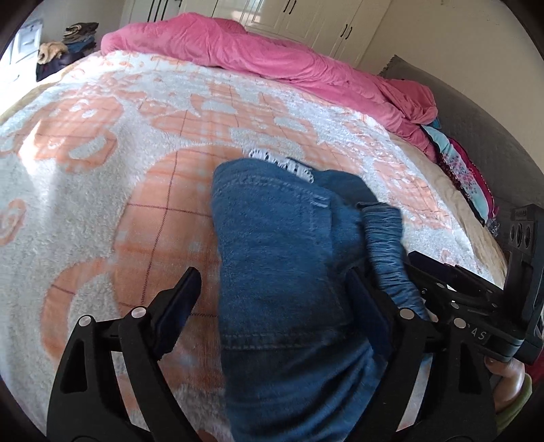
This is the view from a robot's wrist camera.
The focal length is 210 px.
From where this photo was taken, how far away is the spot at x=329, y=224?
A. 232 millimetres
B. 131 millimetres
B.
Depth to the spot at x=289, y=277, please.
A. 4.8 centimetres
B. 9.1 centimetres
B.
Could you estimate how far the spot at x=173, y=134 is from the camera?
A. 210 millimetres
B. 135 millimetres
A.
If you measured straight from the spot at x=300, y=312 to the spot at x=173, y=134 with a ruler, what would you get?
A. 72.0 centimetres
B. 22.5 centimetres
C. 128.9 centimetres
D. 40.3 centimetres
B.
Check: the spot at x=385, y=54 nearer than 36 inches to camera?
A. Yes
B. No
B.
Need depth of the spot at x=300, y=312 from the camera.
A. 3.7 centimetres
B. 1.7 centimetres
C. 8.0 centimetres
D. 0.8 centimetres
C.
